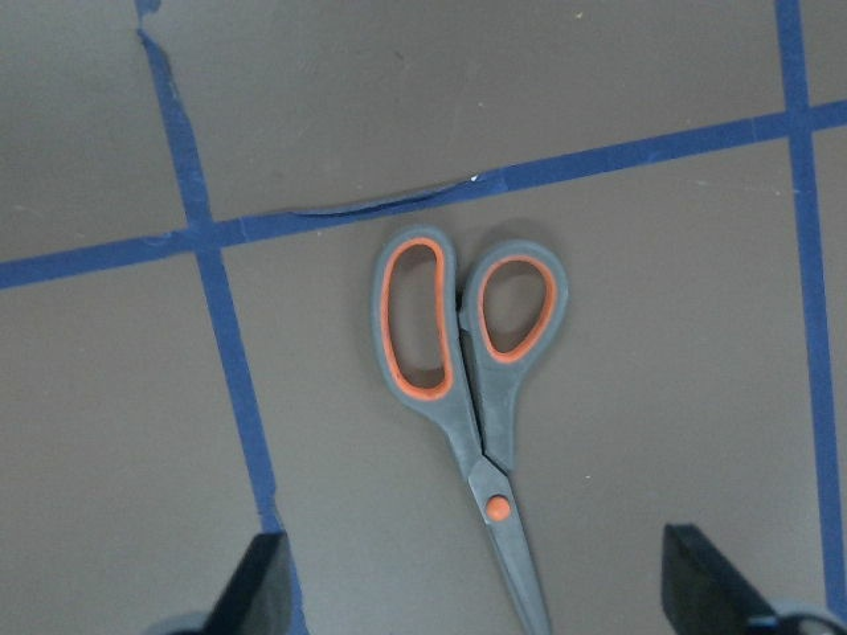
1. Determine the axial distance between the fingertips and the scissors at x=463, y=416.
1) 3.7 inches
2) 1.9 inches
1
